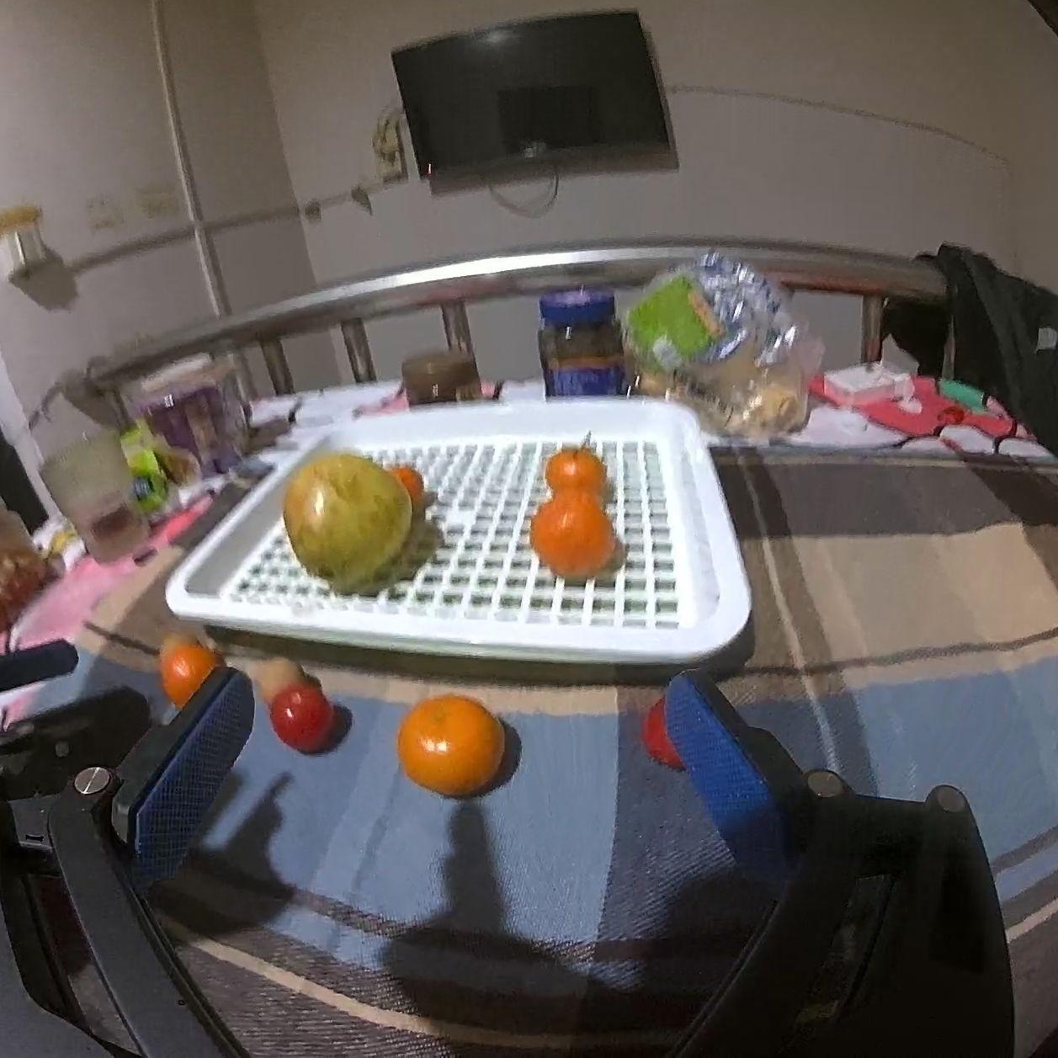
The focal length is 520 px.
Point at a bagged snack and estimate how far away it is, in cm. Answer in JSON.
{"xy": [717, 337], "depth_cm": 35.7}
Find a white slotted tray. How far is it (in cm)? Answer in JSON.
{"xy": [675, 600], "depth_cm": 23.7}
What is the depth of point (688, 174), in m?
1.157
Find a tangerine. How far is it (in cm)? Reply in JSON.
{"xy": [450, 741], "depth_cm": 17.8}
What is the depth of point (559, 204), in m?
1.340
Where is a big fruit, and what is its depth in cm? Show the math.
Location: (348, 513)
Edge pixels: (287, 487), (400, 550)
Size in the image = √((400 − 287)² + (550 − 487)²) = 129 px
Real size ≈ 7.1 cm
Distance from the camera = focal length × real size ÷ size in the image = 520 × 7.1 ÷ 129 = 28.6 cm
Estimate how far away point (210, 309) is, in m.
1.227
